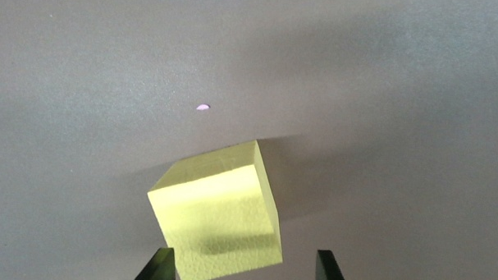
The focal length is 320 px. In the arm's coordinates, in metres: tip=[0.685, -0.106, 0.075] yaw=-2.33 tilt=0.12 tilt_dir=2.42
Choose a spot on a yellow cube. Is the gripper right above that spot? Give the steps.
Yellow cube: at (219, 214)
Spot straight below the gripper: (246, 257)
Gap right in the image ≈ -0.013 m
Gap up in the image ≈ 0.027 m
Image right, in the arm's axes = (cos(yaw), sin(yaw)) = (cos(-2.33), sin(-2.33)) = (-0.688, -0.725)
Image up, in the arm's axes = (-sin(yaw), cos(yaw)) = (0.725, -0.688)
Move = gap right * image right + gap up * image up = -0.013 * (-0.688, -0.725) + 0.027 * (0.725, -0.688) = (0.029, -0.009) m
Target = tip + move = (0.685, -0.106) + (0.029, -0.009) = (0.714, -0.115) m
Length of the move = sqrt(0.029^2 + (-0.009)^2) = 0.030 m
Lined up (within 0.02 m)? 0.030 >= 0.02, so no
